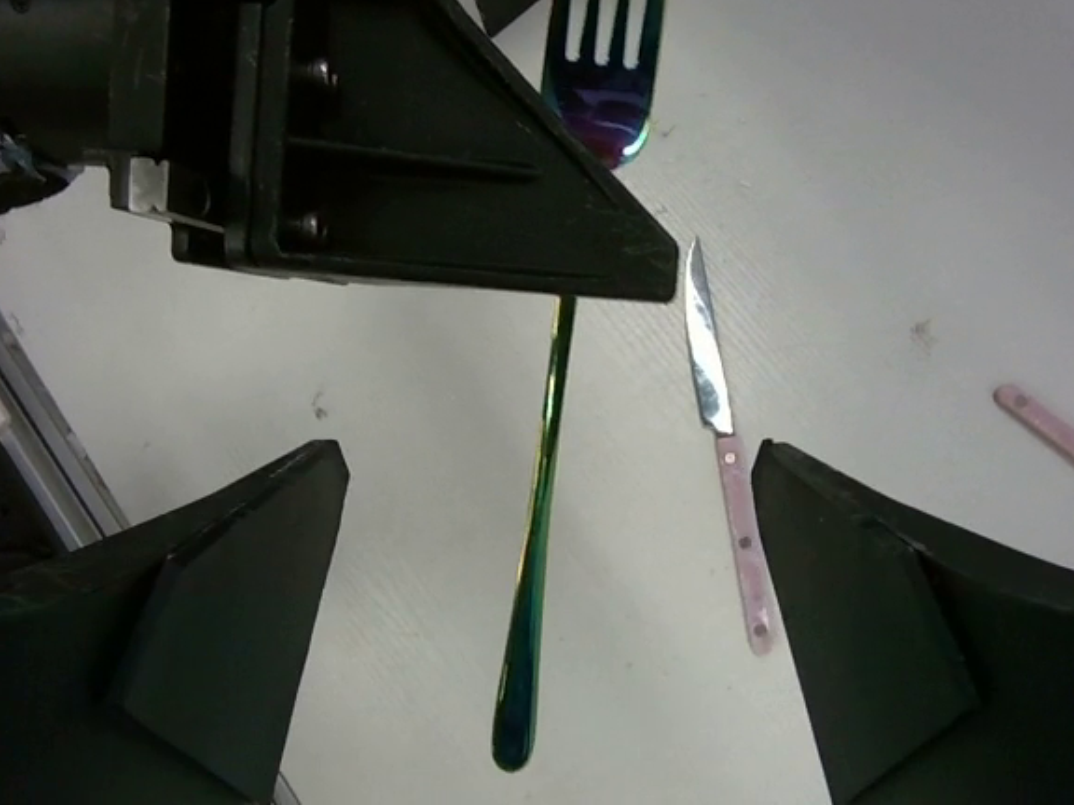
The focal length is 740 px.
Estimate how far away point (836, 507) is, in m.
0.104
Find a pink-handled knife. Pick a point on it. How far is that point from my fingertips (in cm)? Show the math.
Where the fingertips would meet: at (543, 457), depth ≈ 14.9 cm
Pink-handled knife: at (709, 377), depth ≈ 42.4 cm
Forward = object depth - fingertip depth = 42.4 - 14.9 = 27.5 cm
Right of the fingertips ≈ 9.6 cm
Down from the fingertips ≈ -0.8 cm
Distance = √(forward² + right² + down²) = √(27.5² + 9.6² + (-0.8)²) = 29.1 cm
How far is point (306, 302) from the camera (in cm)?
46.8
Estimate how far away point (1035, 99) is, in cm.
43.0
